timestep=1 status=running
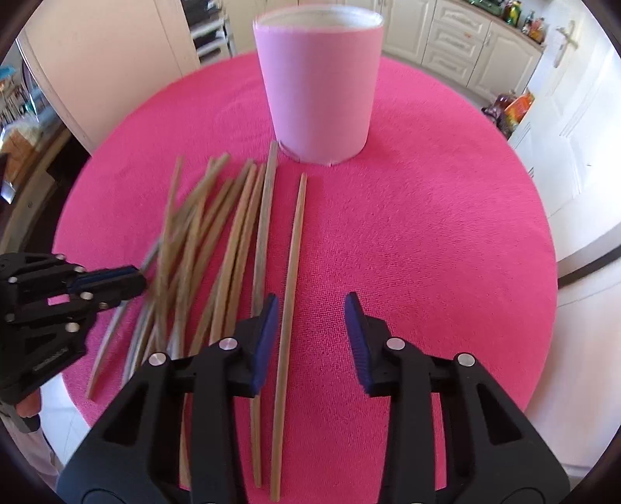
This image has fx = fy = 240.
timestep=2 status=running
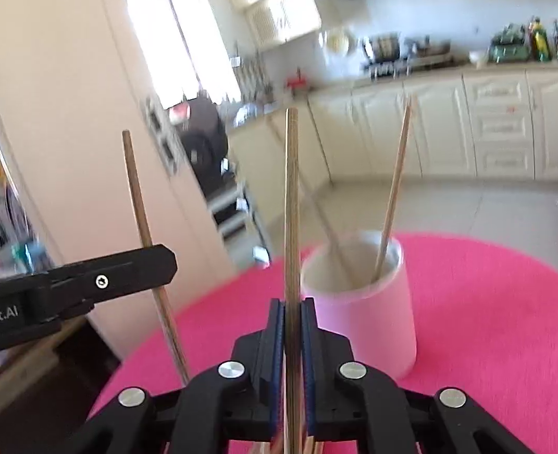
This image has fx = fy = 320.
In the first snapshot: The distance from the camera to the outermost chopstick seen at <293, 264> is 0.146 meters.
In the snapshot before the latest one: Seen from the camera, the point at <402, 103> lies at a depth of 0.217 meters.
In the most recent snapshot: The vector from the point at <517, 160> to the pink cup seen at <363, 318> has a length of 1.928 meters.
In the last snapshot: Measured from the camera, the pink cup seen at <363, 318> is 0.197 meters away.
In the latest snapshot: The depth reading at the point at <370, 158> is 2.241 meters.
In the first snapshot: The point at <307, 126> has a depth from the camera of 0.149 meters.
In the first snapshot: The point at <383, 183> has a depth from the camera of 0.177 meters.
